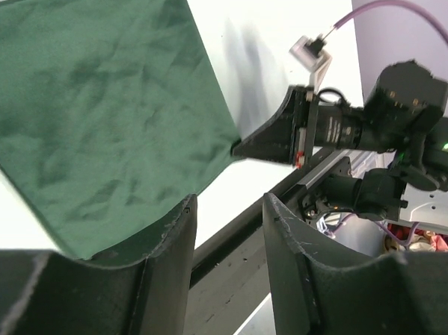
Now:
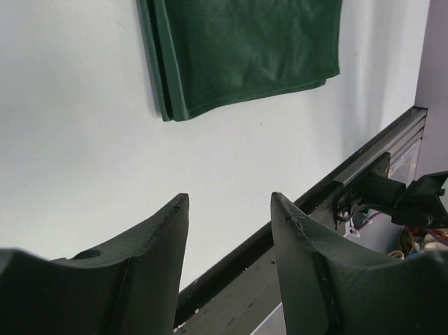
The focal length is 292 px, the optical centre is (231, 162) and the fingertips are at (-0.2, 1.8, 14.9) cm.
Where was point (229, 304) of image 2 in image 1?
[205, 298]
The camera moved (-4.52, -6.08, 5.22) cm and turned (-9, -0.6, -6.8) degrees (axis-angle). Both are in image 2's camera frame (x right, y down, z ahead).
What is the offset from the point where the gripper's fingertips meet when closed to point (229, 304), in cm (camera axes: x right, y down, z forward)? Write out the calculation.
In image 1: (205, 298)
Lens distortion: small
With the camera's turn undone = (205, 298) rotated by (9, 0.6, 6.8) degrees = (197, 242)
Disparity in y = 242 - 304 = -62 px
Pixels from centre = 242 - 162 = 80 px
Depth = (focal length × move down - pixels from centre × move ahead) / disparity = (292 × (-6.08) - 80 × 5.22) / (-62) = (-1775.36 - 417.6) / (-62) = -2192.96 / (-62) = 35.4 cm
Right of the camera ≈ -0.3 cm
Down from the camera ≈ 17.5 cm
From the fingertips = (right, down, depth) - fingertips = (-0.3, 17.5, 35.4) - (-0.2, 1.8, 14.9) = (-0.1, 15.7, 20.5) cm
Between the fingers? no
